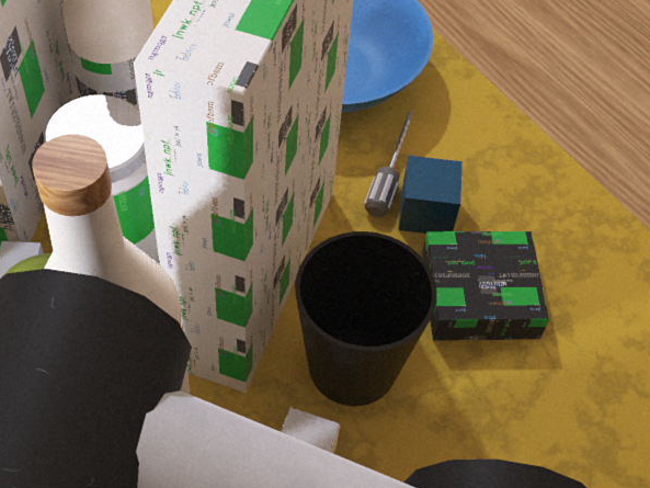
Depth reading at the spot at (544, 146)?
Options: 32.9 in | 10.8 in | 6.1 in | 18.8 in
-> 32.9 in
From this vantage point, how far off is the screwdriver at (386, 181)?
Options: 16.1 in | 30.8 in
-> 30.8 in
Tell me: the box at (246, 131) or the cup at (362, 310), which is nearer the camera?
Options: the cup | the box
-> the box
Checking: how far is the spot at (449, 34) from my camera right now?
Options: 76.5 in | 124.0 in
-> 76.5 in
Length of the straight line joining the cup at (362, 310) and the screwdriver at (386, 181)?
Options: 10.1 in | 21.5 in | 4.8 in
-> 4.8 in
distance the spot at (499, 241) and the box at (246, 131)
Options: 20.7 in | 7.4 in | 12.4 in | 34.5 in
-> 12.4 in
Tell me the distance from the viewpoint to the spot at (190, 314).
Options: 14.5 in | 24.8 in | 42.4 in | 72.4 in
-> 24.8 in
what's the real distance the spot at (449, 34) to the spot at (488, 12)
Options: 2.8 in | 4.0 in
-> 4.0 in
